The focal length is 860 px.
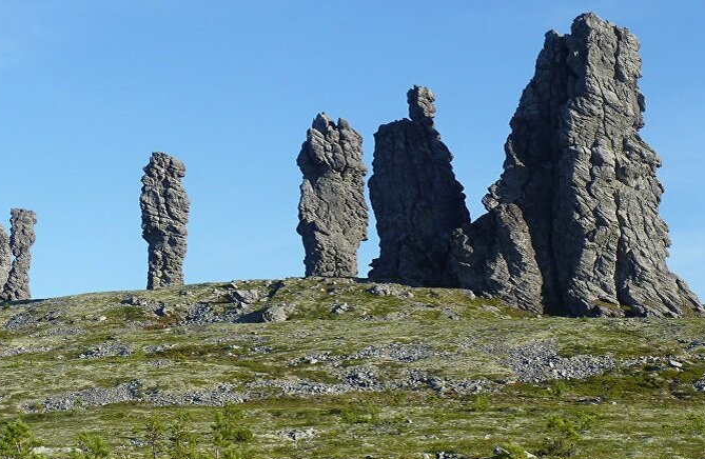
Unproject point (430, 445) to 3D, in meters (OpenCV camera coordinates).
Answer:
(4.43, 12.27, 48.53)

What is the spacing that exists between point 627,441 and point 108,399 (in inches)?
1803

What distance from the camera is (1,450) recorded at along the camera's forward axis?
128 ft

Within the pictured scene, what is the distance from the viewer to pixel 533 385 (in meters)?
78.5

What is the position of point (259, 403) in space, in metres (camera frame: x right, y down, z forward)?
(-7.87, 14.86, 73.29)

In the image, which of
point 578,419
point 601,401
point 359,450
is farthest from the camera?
point 601,401

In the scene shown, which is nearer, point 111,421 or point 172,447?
point 172,447

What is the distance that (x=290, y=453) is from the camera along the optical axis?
47600 mm

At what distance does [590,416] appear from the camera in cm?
5612

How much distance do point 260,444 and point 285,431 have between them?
541 cm

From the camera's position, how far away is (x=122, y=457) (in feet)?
148

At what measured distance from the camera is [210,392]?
77424mm

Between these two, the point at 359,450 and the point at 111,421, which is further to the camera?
the point at 111,421

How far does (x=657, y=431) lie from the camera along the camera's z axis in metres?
53.7

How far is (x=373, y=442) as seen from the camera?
165 ft

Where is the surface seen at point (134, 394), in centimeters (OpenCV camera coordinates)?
(-1936, 1468, 7686)

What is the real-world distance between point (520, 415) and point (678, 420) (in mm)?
10984

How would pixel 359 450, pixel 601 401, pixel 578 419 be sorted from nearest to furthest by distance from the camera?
pixel 359 450, pixel 578 419, pixel 601 401

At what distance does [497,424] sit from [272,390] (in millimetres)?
26917

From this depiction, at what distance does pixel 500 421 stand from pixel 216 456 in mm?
22206

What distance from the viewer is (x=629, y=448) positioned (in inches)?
1816

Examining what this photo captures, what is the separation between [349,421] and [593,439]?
17.9 meters
